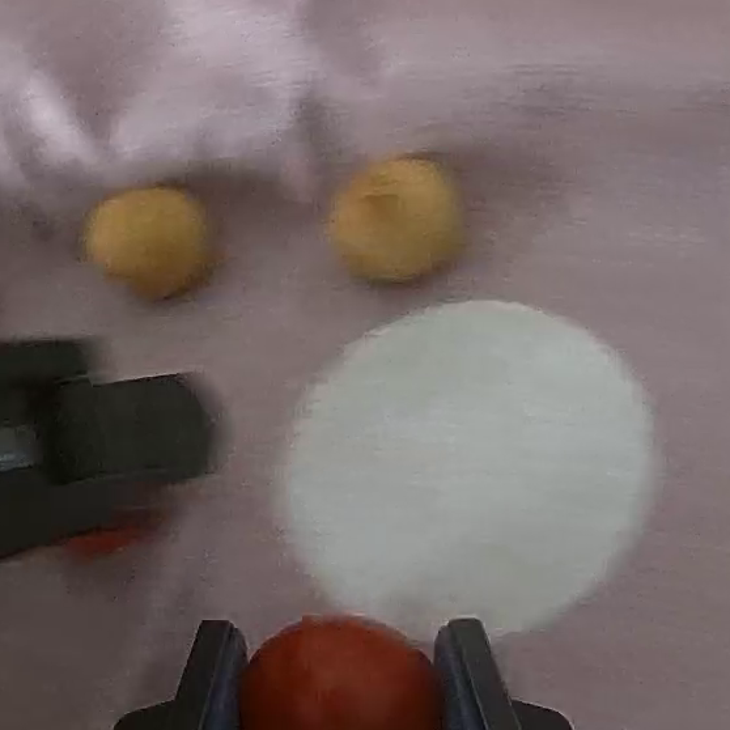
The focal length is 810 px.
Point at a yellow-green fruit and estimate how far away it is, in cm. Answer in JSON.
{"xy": [398, 215], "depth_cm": 15.4}
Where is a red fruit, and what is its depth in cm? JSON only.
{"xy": [340, 699], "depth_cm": 10.6}
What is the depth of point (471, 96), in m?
0.15
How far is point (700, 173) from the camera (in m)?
0.15
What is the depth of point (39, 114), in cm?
17.4
